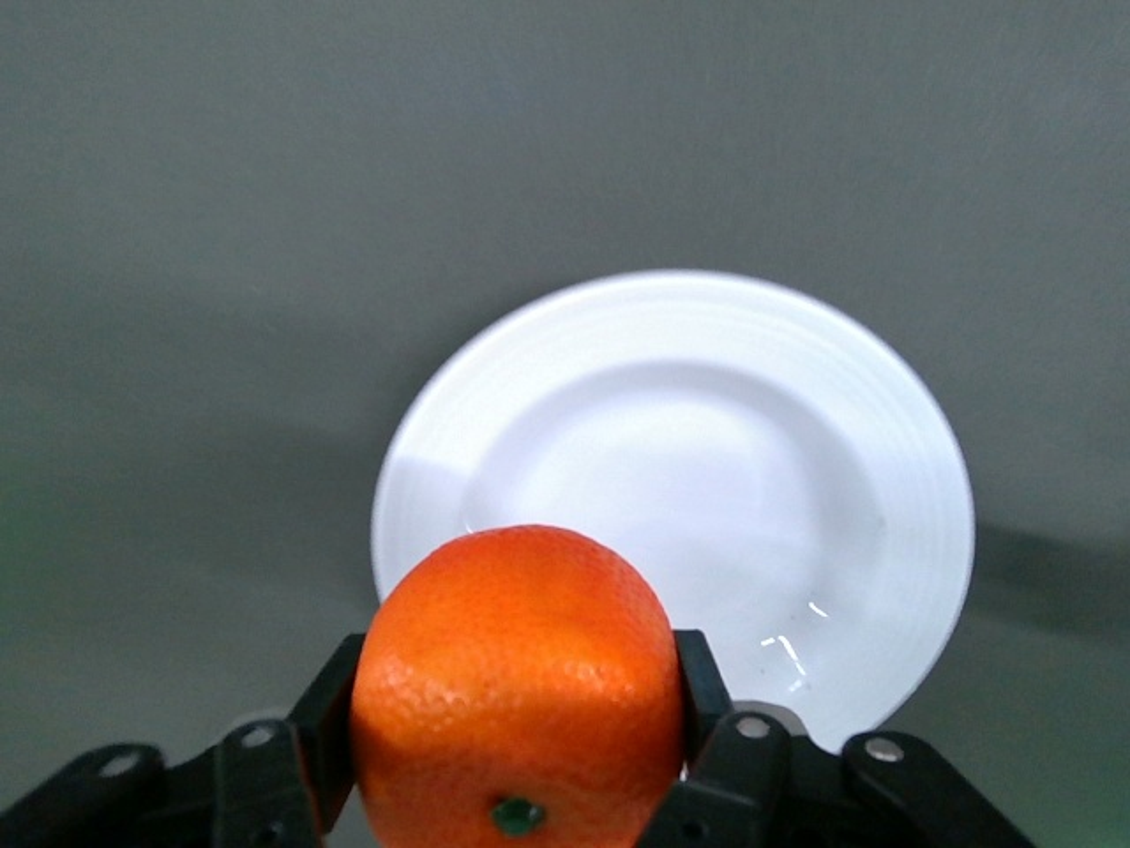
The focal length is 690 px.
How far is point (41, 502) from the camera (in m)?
0.30
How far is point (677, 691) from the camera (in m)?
0.13
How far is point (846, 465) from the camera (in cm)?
24.2
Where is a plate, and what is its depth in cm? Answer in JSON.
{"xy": [708, 423], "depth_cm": 25.6}
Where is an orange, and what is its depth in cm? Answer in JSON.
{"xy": [516, 716], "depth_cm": 11.3}
